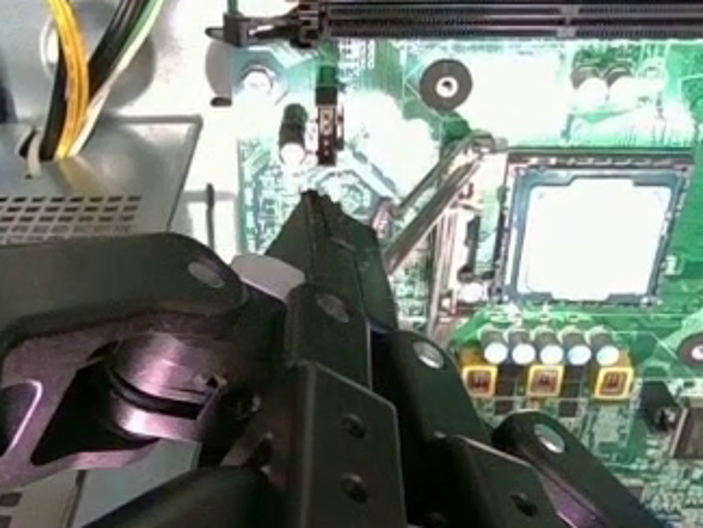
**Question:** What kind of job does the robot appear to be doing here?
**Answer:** Assembling or repairing a computer

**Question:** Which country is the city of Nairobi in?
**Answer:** Nairobi is in Kenya.

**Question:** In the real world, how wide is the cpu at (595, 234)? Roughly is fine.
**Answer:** 38 mm.

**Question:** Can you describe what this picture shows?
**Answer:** A black robot gripper reaches over a green circuit board inside a metal computer case, with a shiny square processor in its socket on the right and yellow, black and white wires at the upper left.

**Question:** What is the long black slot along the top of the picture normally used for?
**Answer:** Holding a memory module

